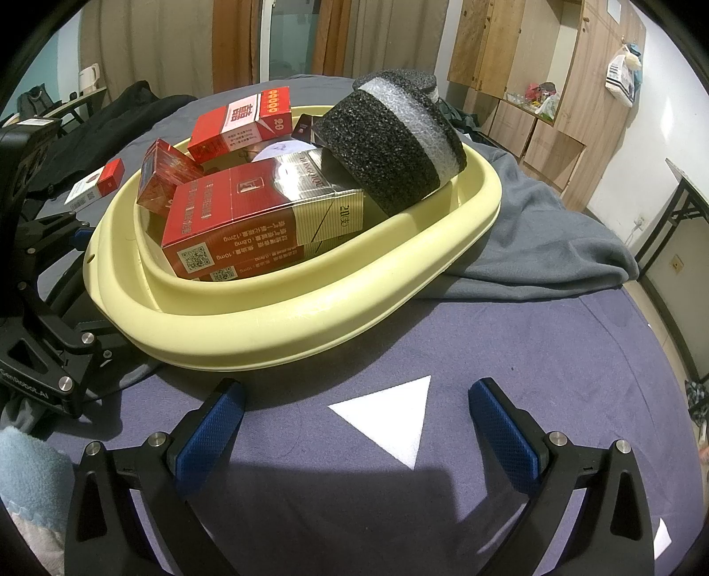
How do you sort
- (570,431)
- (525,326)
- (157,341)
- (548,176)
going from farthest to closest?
1. (548,176)
2. (525,326)
3. (570,431)
4. (157,341)

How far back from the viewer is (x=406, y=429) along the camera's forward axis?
0.398ft

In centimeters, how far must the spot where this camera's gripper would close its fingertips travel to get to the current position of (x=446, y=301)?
8.2

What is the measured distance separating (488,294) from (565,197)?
175.3 cm

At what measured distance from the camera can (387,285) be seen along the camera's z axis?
0.093m

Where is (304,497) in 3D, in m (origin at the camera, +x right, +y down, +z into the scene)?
(-0.021, 0.082, 0.097)

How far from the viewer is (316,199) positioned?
0.119 meters

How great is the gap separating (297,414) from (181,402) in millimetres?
60

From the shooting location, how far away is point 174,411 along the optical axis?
0.363 feet

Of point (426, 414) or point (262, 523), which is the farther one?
point (426, 414)

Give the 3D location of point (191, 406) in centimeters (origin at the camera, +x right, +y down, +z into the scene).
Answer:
(-8.0, 4.9, 11.4)

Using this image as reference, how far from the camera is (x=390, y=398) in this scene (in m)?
0.130

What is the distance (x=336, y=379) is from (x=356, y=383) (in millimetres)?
10

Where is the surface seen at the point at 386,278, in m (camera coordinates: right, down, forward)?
(0.011, -0.009, 0.093)

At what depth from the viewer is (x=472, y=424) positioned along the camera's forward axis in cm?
12.3

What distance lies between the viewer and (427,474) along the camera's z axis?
10.9cm

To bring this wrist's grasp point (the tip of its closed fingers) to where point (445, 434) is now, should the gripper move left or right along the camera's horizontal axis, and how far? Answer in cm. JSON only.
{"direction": "right", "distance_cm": 4.3}

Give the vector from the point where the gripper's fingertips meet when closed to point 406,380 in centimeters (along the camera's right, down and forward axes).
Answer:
(2.5, 0.1, 0.8)

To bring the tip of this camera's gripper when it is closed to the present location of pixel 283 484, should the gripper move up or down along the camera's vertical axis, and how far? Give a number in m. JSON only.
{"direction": "down", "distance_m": 0.040}

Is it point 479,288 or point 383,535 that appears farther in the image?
point 479,288

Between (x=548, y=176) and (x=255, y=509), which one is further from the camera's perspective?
(x=548, y=176)

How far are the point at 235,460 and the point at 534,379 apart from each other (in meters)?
0.170

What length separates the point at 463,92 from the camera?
4.646ft

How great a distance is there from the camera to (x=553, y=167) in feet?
3.798

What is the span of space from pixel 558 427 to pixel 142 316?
0.220 m

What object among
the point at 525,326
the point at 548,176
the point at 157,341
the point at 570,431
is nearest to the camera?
the point at 157,341

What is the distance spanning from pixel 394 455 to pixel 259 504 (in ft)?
0.213
